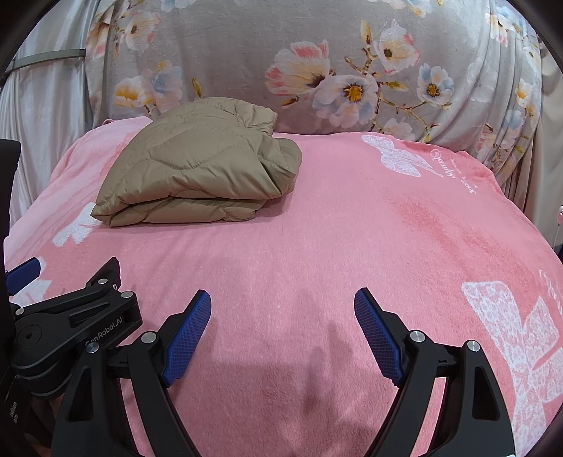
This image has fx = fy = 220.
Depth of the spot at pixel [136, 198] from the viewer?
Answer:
About 8.1 inches.
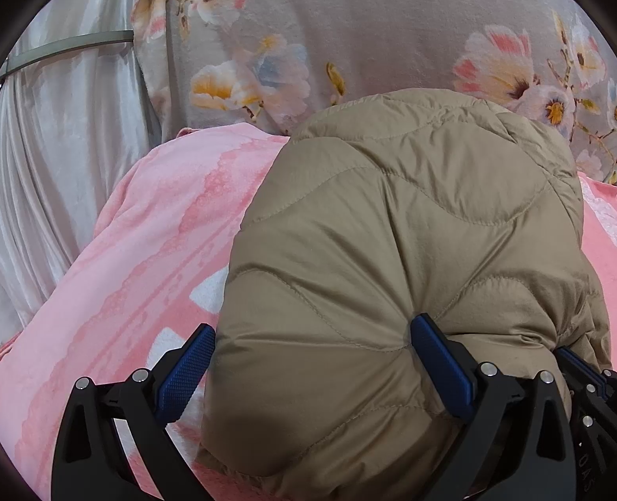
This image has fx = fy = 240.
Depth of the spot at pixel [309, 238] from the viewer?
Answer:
About 4.3 inches.
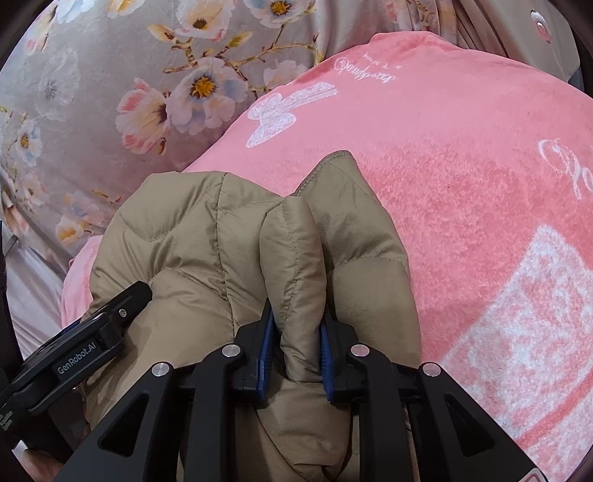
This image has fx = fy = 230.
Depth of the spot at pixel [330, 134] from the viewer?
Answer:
About 11.2 inches.
